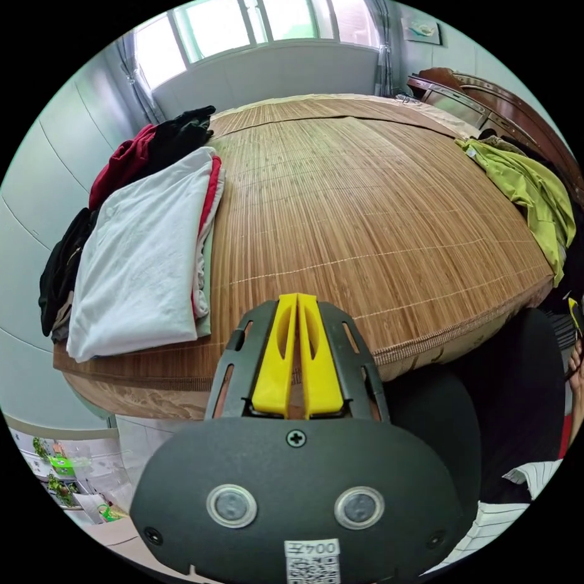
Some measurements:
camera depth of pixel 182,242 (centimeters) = 20.4
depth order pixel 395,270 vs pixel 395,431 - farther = pixel 395,270
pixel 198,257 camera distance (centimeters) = 24.8
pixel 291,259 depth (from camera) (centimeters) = 24.7
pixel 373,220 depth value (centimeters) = 26.4
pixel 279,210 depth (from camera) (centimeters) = 29.8
